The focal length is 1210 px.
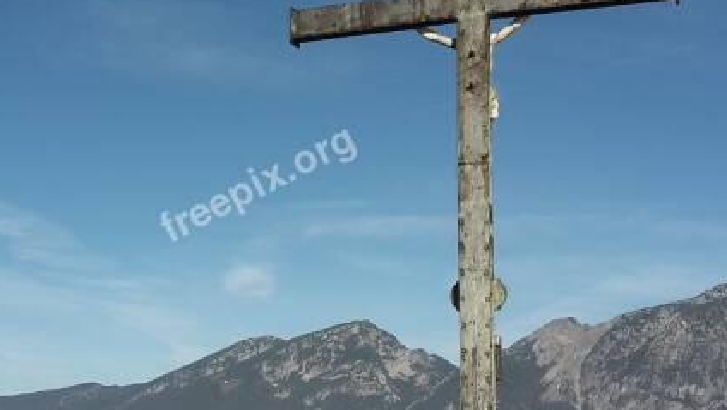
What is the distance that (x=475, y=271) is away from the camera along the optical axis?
14225 mm

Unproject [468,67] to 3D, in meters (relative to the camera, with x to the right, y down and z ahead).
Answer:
(1.27, -1.66, 14.78)

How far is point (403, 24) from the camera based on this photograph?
50.5ft

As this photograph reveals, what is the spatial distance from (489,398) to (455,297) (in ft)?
4.11

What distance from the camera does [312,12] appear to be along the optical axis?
1601 cm

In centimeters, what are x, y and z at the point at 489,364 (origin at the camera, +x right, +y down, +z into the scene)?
(146, 185, 1410)

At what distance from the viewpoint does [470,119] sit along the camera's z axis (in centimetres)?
1455

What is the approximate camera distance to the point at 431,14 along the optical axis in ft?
49.8

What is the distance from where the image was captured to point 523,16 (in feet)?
49.1

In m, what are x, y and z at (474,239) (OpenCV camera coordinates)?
(1.29, 0.40, 14.27)

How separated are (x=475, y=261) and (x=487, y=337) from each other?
89 centimetres

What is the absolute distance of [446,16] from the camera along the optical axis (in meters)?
15.1

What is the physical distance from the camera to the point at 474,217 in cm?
1429

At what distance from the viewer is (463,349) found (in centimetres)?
1417
